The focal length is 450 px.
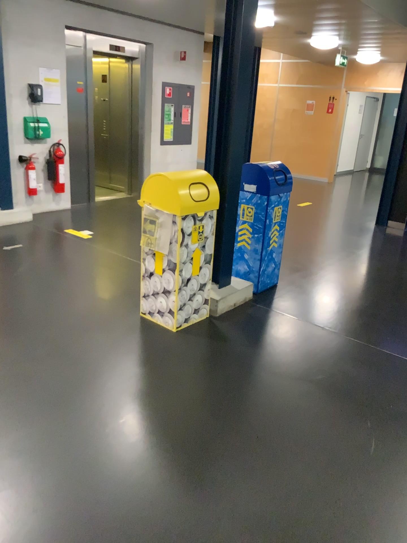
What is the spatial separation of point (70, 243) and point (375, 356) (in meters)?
3.21

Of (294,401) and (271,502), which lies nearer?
(271,502)

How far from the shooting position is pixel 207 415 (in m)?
2.30

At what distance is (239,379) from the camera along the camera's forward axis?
262 centimetres

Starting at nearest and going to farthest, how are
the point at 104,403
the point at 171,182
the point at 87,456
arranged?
1. the point at 87,456
2. the point at 104,403
3. the point at 171,182

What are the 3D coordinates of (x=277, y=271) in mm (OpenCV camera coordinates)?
(682, 54, 4133)

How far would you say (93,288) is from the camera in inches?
147

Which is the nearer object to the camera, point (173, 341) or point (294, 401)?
point (294, 401)

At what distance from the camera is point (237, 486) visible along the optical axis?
6.18ft

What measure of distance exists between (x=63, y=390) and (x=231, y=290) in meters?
1.69

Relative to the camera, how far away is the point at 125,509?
68.5 inches

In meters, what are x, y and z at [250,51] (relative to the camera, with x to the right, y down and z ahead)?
(0.32, -1.44, 3.05)

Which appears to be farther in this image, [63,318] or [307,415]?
[63,318]

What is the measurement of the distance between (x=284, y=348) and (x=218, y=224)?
41.0 inches

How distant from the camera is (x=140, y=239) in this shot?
319cm

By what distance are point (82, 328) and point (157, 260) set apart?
0.68 m

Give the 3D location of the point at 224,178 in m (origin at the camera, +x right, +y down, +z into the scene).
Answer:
(0.16, -0.65, 3.37)

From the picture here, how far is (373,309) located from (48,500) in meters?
2.82

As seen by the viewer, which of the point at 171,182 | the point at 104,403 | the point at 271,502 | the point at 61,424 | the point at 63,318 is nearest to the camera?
the point at 271,502

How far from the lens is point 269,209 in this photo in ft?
12.1

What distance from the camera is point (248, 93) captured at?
123 inches

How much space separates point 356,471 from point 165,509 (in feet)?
2.82

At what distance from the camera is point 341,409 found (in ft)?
7.93
